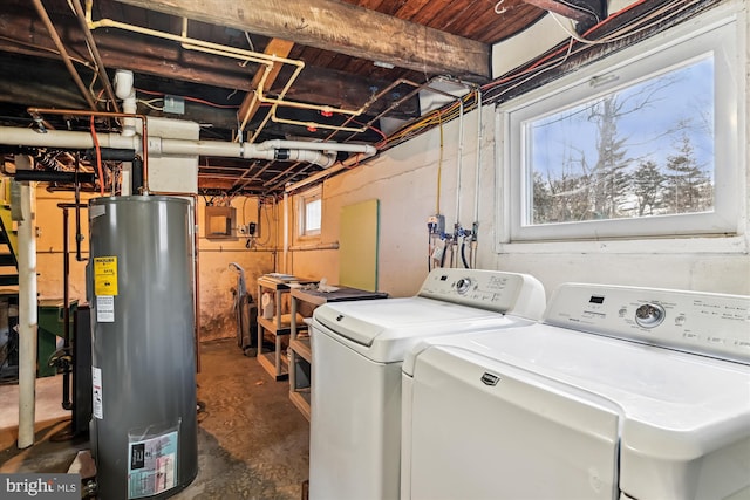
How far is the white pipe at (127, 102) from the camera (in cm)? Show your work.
Opposite edges: (122, 69), (130, 136)
True size ≈ 36.7 cm
Apparent size = √((130 − 122)² + (136 − 69)²) = 67 px
Focal length ≈ 390 px
Distance = focal length × true size / apparent size = 390 × 36.7 / 67 = 213.6 cm
